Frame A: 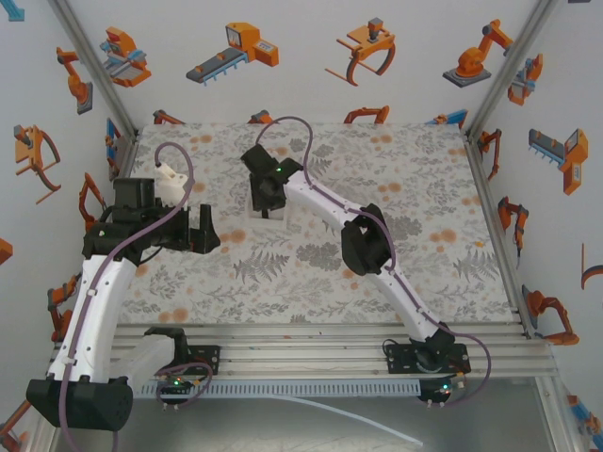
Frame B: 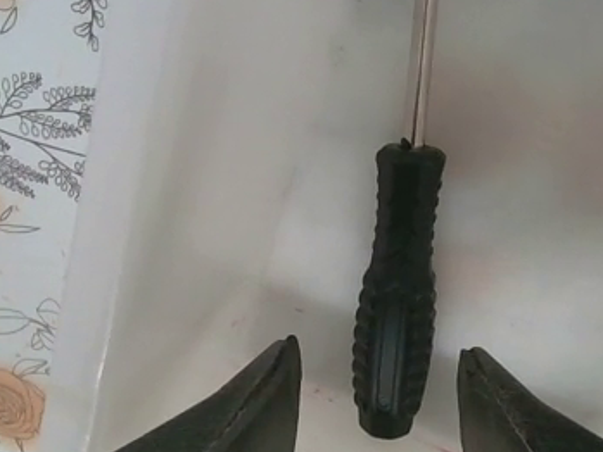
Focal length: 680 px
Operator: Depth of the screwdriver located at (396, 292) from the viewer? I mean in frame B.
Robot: That's 15.5 cm.
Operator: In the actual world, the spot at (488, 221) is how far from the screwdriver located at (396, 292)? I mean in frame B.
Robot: Around 2.9 cm.
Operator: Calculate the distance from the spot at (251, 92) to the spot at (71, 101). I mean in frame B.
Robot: roughly 5.0 cm
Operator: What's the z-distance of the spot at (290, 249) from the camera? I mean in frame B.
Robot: Maybe 18.0 cm.
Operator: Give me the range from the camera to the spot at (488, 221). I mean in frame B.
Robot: Around 16.1 cm.
